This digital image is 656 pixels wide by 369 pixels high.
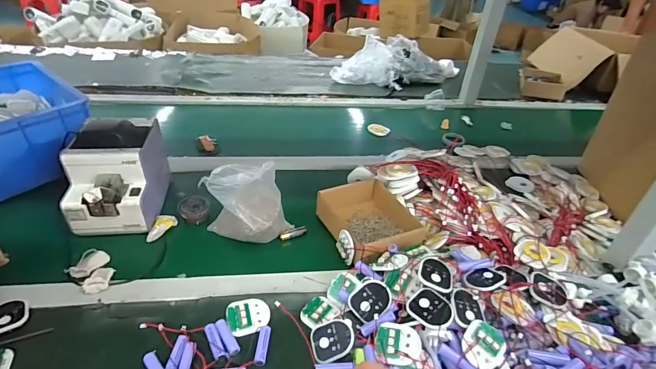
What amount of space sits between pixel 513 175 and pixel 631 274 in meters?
0.31

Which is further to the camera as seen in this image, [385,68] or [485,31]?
[385,68]

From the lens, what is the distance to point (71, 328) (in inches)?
19.96

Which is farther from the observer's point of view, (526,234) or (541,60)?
(541,60)

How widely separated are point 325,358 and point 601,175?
28.07 inches

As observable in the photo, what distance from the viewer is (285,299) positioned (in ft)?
1.83

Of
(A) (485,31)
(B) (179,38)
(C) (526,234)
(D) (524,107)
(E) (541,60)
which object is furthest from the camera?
(B) (179,38)

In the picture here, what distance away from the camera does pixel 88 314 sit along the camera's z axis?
1.716ft

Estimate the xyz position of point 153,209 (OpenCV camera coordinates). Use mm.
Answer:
(-305, 44, 670)

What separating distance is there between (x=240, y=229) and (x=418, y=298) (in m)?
0.29

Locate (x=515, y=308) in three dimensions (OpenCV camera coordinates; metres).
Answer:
(0.256, 0.169, 0.524)

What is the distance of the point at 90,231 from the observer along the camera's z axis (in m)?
0.63

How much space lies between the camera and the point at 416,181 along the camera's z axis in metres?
0.71

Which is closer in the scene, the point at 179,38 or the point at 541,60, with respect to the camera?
the point at 541,60

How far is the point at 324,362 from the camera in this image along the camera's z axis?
0.48 metres

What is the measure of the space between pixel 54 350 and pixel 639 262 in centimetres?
84.0

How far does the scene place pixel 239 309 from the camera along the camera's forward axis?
0.53 metres

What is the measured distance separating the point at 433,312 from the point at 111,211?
51.2 centimetres

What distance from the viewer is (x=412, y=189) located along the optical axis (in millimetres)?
709

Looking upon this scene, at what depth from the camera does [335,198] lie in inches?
27.88

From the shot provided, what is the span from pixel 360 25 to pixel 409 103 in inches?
63.84

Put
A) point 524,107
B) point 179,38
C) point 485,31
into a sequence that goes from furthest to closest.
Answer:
point 179,38 > point 524,107 > point 485,31

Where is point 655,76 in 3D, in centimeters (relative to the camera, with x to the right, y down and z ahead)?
(59.6, -19.7, 69.7)
